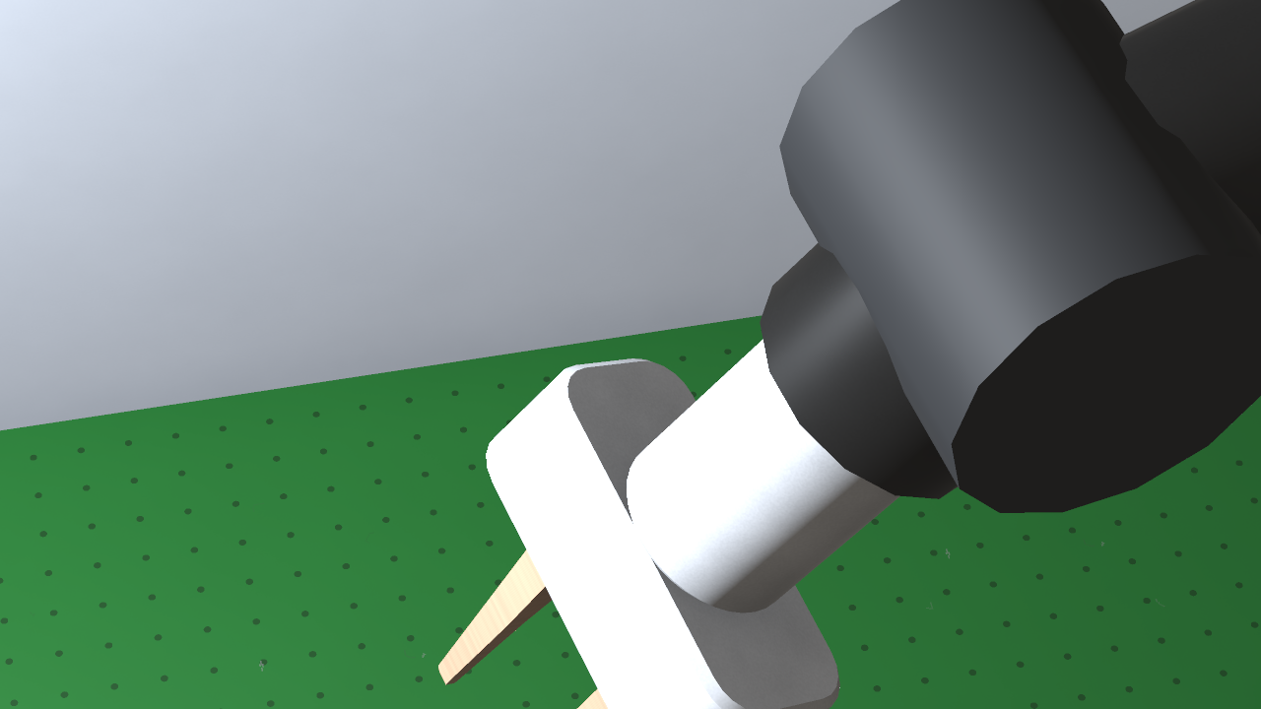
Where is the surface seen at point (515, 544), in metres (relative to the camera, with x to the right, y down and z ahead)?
(-0.050, 0.083, 1.485)

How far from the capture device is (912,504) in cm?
150.3

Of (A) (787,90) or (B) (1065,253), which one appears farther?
(A) (787,90)

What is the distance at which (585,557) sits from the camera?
0.987 m

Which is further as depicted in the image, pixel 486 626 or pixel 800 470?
pixel 486 626

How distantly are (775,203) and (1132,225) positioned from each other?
66.7 cm

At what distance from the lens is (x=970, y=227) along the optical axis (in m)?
0.854

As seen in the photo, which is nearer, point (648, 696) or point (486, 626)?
point (648, 696)

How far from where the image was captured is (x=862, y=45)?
89.1 centimetres

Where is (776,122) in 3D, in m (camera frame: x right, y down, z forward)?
(0.063, -0.100, 1.463)

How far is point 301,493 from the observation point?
1498 mm

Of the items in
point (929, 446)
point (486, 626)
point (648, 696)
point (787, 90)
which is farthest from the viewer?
point (787, 90)

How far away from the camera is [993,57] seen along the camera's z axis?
0.876 m

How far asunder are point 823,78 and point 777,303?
0.066 m

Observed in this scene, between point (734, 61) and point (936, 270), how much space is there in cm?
57.7

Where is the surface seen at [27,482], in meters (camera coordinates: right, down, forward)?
(-0.266, 0.056, 1.499)

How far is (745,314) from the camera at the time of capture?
1564 millimetres

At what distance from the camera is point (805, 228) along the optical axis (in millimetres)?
1525

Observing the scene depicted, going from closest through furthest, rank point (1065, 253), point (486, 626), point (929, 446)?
point (1065, 253), point (929, 446), point (486, 626)

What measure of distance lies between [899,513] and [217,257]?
0.319 m

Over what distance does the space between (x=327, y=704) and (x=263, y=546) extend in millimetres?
87

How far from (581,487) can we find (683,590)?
0.141 ft

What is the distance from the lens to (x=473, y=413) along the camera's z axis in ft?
5.014
